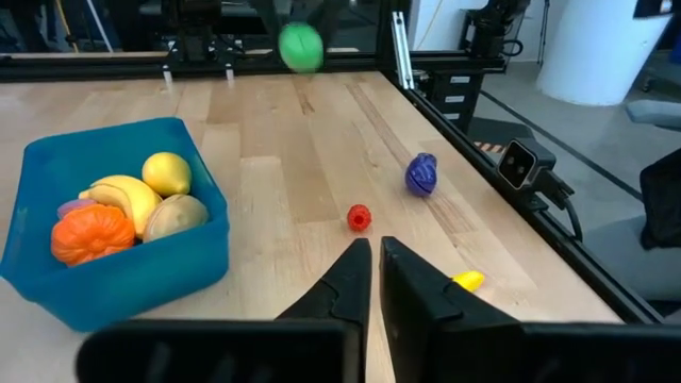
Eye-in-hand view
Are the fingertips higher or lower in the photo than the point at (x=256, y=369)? higher
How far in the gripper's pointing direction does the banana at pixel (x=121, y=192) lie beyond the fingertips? 18.1 cm
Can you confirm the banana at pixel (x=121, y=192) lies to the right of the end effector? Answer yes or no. no
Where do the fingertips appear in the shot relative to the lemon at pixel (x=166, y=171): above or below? below
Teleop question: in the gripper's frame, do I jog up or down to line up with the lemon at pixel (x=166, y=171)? down
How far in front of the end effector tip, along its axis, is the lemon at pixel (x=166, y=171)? 20.8 cm
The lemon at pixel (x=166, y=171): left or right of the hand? left
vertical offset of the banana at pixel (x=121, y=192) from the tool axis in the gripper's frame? down 4.2 cm
